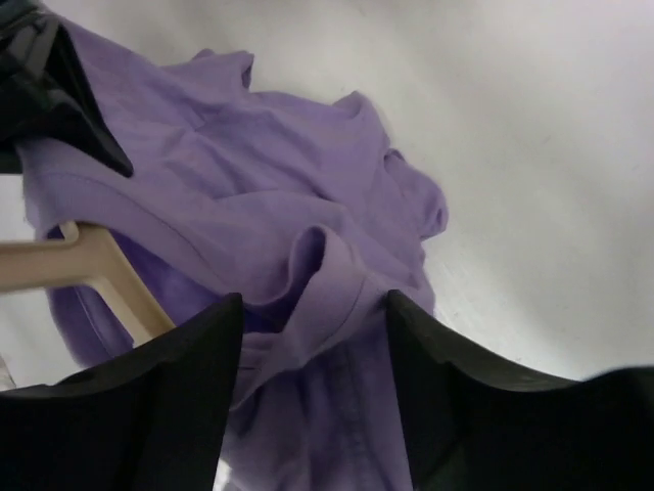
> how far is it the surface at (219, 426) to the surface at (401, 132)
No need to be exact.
297 millimetres.
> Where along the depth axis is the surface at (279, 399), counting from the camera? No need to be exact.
177 millimetres.
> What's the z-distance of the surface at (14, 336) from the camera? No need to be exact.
329 millimetres.
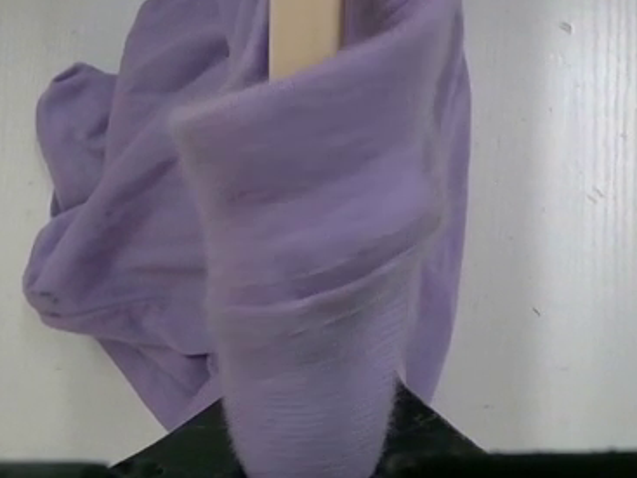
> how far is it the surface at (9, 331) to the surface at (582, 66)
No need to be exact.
321 millimetres.
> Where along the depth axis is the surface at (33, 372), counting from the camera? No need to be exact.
354 millimetres.
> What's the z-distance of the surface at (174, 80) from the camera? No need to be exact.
324 millimetres.
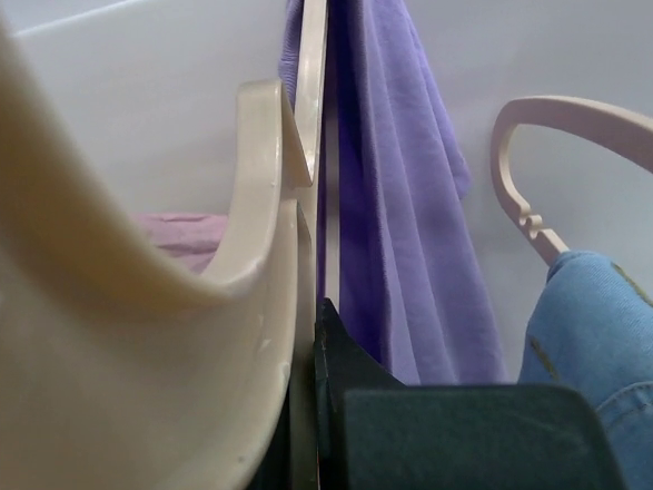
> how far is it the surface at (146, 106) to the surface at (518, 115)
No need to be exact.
298 millimetres.
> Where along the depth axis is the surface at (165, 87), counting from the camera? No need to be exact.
369 millimetres.
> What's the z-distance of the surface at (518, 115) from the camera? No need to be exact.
262 millimetres.
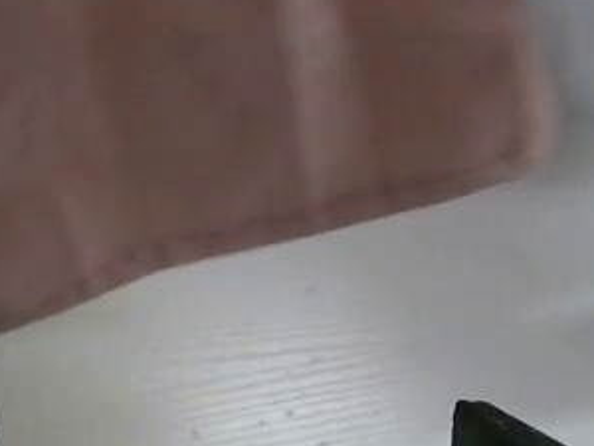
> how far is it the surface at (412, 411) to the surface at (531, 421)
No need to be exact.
60 millimetres.
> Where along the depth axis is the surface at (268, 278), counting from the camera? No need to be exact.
371 millimetres.
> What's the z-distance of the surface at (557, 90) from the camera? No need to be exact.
461 millimetres.
